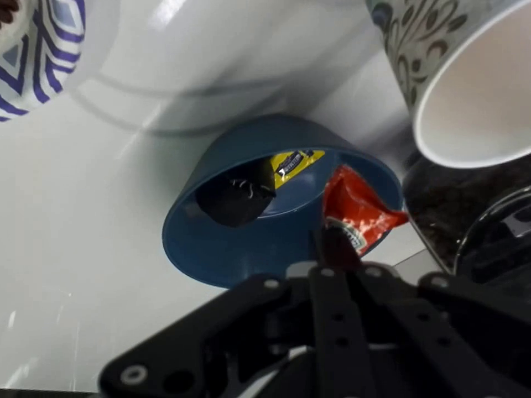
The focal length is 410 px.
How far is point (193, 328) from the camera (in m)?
0.100
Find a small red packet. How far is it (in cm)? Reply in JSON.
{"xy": [356, 211], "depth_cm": 16.6}
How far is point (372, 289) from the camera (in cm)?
11.5
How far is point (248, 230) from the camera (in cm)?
36.3
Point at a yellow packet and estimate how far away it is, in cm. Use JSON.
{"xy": [290, 162], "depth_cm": 30.0}
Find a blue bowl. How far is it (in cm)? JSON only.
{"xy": [218, 253], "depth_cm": 34.2}
